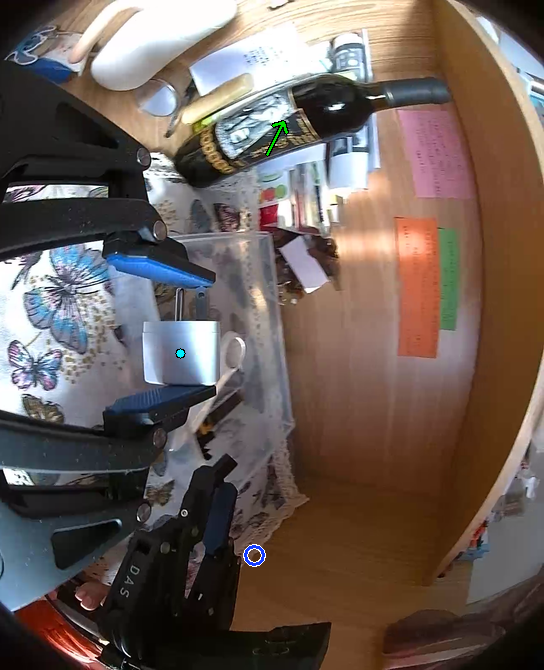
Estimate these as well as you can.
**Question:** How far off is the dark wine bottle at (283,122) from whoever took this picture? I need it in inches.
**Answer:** ~6.4 inches

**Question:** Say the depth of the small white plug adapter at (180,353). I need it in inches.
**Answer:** ~4.2 inches

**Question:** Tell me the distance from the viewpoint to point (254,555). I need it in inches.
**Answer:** ~13.3 inches

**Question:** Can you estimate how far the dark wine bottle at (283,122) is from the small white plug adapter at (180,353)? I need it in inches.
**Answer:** ~8.0 inches

